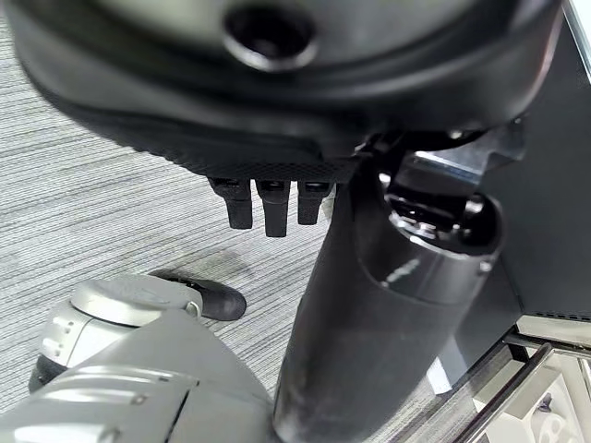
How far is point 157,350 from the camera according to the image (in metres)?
0.177

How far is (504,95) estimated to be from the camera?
0.166ft

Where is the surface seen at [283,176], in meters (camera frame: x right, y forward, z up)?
(-0.007, 0.085, 0.017)

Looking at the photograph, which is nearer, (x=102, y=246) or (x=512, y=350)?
(x=102, y=246)

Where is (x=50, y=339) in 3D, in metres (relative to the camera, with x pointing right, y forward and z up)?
(-0.210, 0.228, -0.086)

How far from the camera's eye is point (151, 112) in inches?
2.02

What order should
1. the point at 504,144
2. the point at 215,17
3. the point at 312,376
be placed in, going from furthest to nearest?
the point at 312,376
the point at 504,144
the point at 215,17

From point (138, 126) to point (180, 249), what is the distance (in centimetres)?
56.6

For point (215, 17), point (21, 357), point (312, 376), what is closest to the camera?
point (215, 17)

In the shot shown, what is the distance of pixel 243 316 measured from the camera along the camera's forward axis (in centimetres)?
61.1

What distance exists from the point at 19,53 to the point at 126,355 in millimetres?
166

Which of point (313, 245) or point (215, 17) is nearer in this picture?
point (215, 17)

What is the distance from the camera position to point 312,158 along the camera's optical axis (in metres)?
0.068

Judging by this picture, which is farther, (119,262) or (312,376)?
(119,262)

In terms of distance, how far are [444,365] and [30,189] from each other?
887 millimetres

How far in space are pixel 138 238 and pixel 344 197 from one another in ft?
1.889

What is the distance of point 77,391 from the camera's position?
0.440 ft

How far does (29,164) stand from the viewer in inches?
19.31

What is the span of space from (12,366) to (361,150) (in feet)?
2.257

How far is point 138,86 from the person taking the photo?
1.87 inches

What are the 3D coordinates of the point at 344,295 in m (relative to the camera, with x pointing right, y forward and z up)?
(0.010, 0.075, -0.017)

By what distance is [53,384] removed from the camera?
0.139 m
